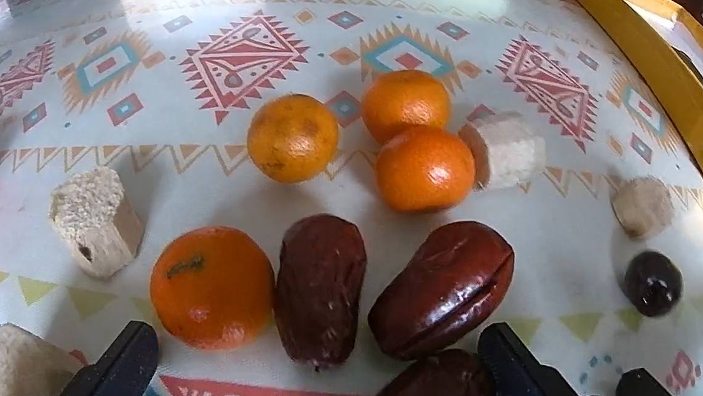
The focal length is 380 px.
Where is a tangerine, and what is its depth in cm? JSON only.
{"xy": [213, 276], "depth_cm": 9.3}
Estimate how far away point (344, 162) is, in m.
0.153
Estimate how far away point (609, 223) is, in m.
0.137
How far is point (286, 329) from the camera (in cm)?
9.7
